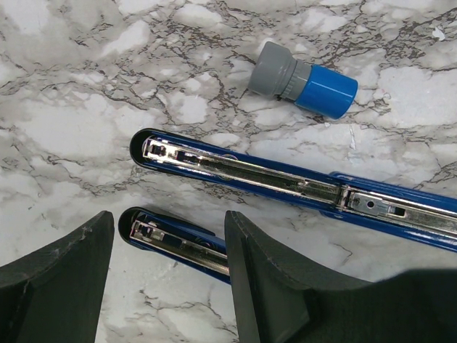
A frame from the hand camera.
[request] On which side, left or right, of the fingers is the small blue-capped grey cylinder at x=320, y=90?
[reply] Hmm, right.
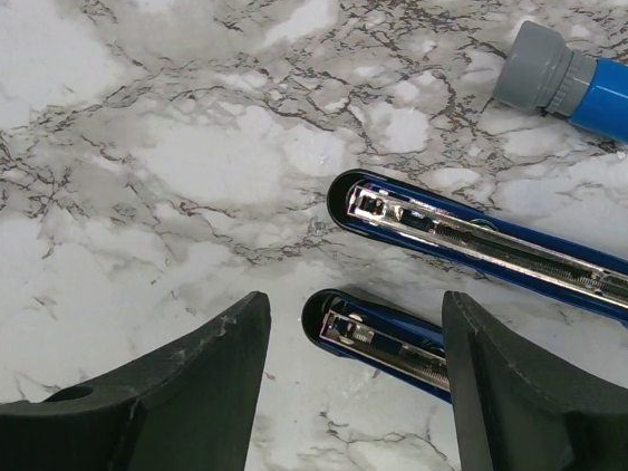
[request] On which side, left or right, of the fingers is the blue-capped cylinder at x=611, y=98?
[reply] Hmm, right.
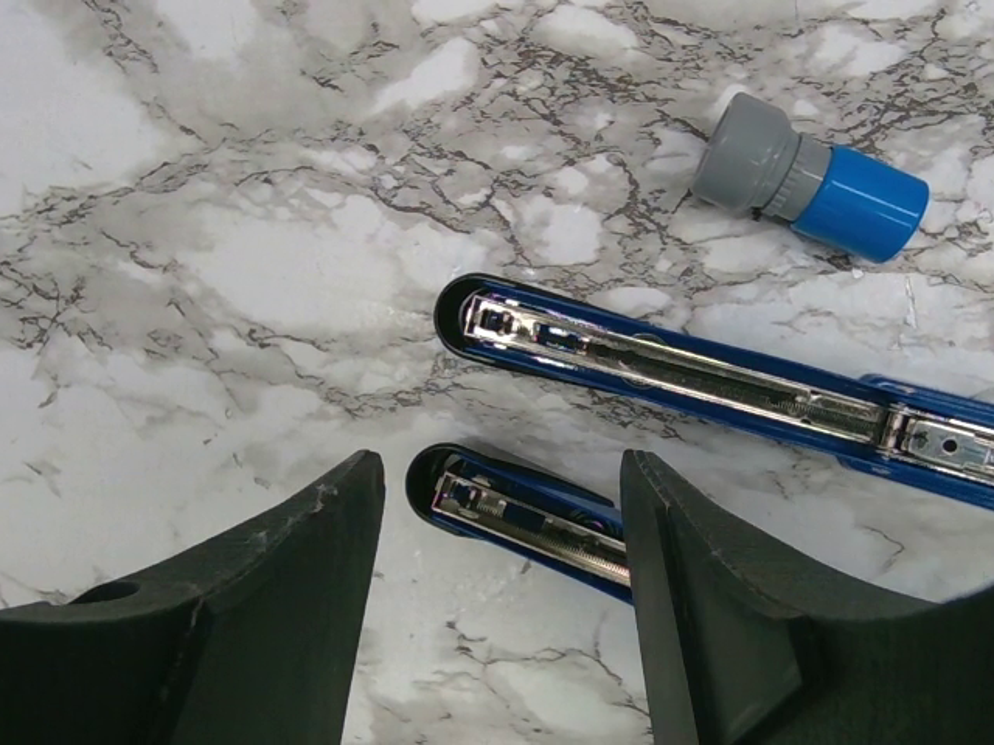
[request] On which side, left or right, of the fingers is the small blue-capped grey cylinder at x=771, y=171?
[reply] Hmm, right.
